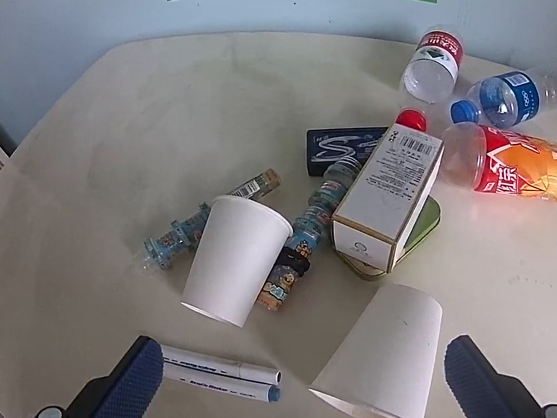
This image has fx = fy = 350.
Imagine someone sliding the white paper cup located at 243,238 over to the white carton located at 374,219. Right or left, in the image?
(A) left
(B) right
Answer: (B) right
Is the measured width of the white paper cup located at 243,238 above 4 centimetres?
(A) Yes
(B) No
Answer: (A) Yes
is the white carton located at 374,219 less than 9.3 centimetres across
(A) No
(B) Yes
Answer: (B) Yes
